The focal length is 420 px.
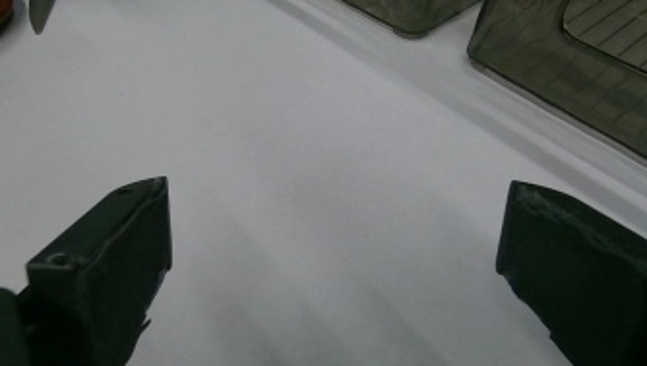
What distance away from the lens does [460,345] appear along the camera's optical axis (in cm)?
12.7

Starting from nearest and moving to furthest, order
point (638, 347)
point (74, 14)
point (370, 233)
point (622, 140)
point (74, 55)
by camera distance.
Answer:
point (638, 347)
point (370, 233)
point (622, 140)
point (74, 55)
point (74, 14)

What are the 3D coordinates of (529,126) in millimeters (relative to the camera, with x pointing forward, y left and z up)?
(182, -86, 24)

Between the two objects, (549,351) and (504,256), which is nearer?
(504,256)

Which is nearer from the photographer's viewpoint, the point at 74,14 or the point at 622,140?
the point at 622,140

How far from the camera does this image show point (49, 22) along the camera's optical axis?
22.8cm

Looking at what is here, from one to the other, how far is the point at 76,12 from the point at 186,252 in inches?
7.29

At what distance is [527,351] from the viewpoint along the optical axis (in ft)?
0.415

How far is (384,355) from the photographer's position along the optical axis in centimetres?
12.4

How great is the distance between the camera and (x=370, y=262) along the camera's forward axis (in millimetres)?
142

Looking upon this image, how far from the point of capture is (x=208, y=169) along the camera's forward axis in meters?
0.165

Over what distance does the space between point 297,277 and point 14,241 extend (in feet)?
0.336

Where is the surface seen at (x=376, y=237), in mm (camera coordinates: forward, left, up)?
(148, -18, -19)

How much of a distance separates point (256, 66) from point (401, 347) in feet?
0.470

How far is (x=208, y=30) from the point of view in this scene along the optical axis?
0.225 meters

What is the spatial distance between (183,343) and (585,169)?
159mm

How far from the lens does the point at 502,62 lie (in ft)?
0.631

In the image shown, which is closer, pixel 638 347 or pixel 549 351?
pixel 638 347

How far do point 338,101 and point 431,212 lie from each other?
0.067 meters

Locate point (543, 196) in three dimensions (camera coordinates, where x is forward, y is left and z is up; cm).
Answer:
(8.7, -4.4, -0.3)

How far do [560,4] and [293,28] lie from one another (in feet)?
0.409

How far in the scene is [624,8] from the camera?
0.768 ft

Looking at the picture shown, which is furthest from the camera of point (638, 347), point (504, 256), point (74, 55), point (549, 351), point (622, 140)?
point (74, 55)
